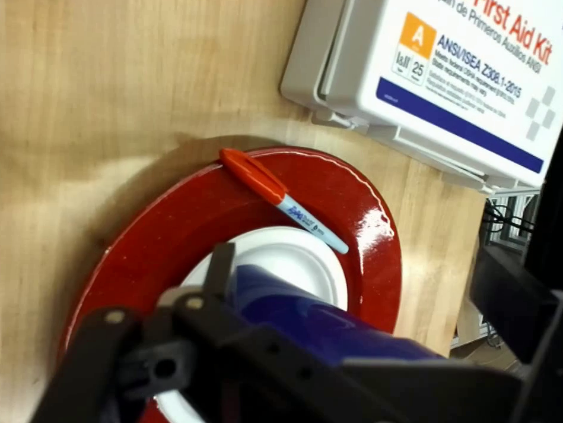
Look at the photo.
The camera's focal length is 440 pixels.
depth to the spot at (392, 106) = 9.2 inches
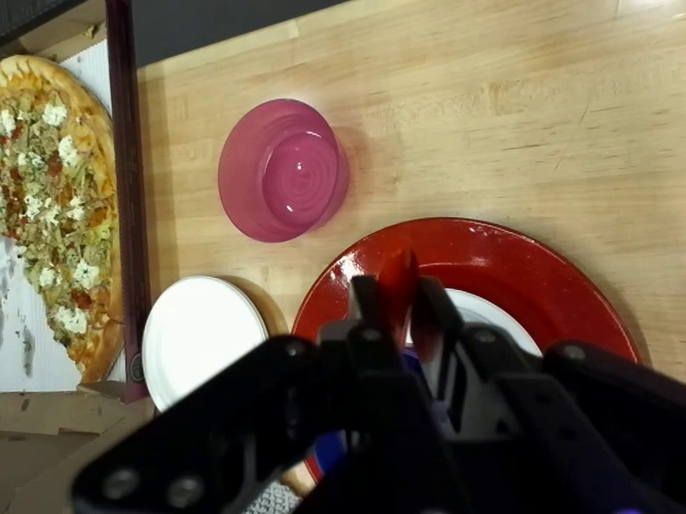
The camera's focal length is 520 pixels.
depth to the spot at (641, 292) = 13.9 inches
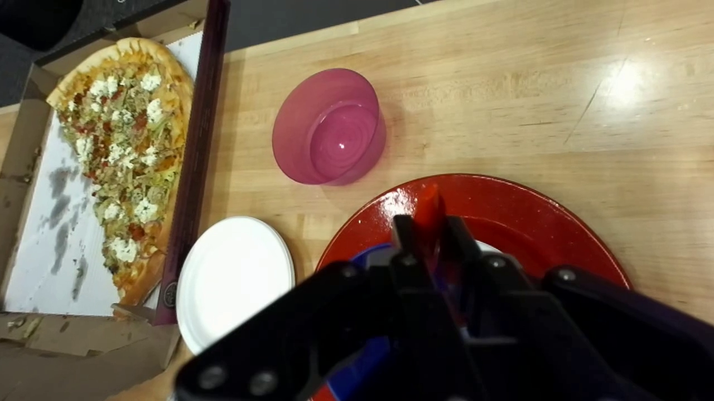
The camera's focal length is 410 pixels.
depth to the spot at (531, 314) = 3.8 inches
